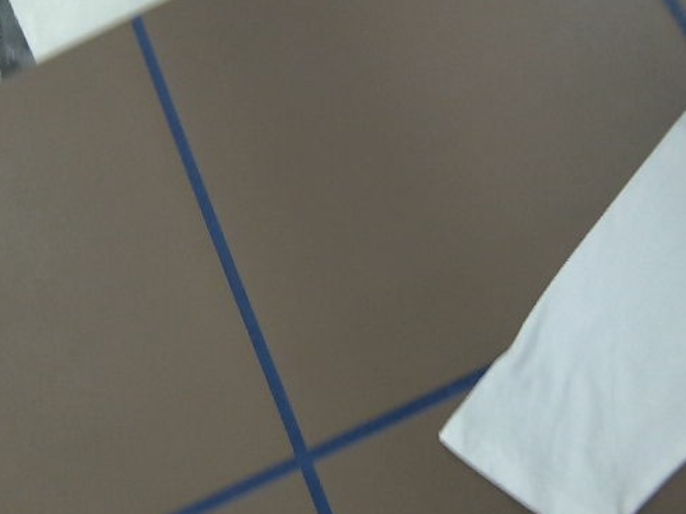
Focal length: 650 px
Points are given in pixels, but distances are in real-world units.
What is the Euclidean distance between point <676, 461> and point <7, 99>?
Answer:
607 millimeters
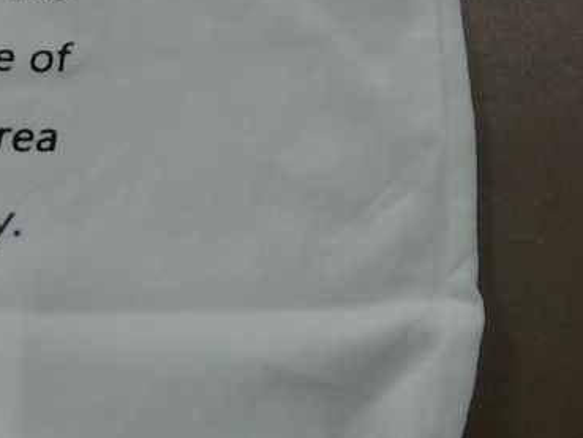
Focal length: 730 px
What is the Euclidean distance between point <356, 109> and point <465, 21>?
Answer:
38 millimeters
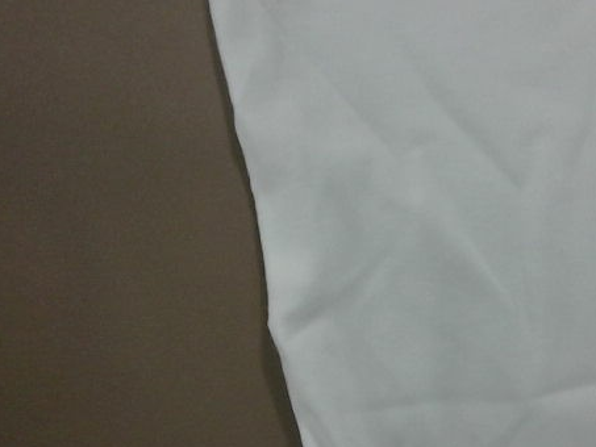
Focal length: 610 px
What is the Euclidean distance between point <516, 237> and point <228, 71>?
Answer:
90 millimeters
